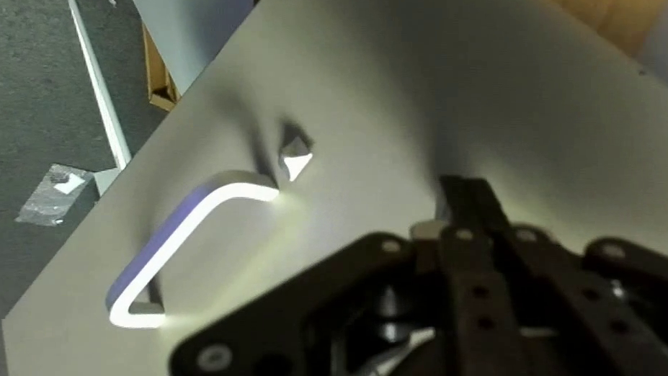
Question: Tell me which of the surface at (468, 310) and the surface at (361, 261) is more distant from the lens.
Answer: The surface at (361, 261) is the farther one.

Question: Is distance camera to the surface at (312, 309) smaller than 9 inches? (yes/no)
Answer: Yes

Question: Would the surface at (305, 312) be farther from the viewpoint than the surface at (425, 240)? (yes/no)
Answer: No

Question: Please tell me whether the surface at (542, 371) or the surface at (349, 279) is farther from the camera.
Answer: The surface at (349, 279) is further away.

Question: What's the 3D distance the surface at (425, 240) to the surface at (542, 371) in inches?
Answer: I get 1.9 inches.

